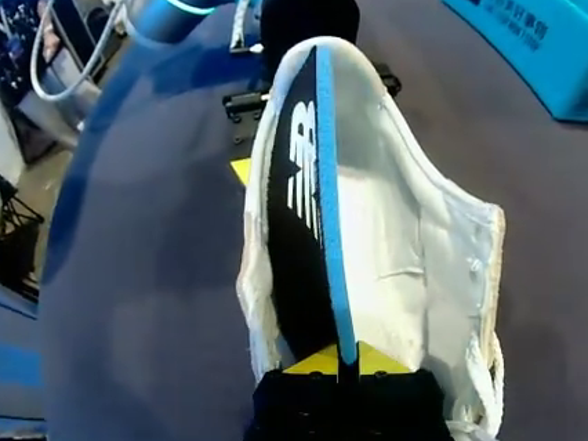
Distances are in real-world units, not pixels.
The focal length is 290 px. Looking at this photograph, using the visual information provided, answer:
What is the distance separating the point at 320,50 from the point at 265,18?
0.092m

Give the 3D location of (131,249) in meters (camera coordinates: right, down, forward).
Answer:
(-0.149, 0.023, 0.234)

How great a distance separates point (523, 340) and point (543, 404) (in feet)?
0.184

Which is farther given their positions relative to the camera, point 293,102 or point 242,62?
point 242,62

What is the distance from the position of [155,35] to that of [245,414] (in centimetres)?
37.3

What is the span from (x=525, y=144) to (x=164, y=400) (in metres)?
0.395

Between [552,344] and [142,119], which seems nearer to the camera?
[552,344]

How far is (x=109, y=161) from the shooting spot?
299 millimetres

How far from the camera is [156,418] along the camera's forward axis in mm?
165

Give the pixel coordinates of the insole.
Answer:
[302,201]

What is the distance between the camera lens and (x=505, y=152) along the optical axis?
0.216m

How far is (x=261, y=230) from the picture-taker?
0.381 feet

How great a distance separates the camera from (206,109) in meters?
0.301

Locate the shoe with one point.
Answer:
[428,244]

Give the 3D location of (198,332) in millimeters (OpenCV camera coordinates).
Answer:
(-72, 78, 192)

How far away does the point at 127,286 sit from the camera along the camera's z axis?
218 millimetres

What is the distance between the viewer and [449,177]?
0.214 m

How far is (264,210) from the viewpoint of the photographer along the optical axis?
11.9cm

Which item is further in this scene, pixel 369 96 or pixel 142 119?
pixel 142 119
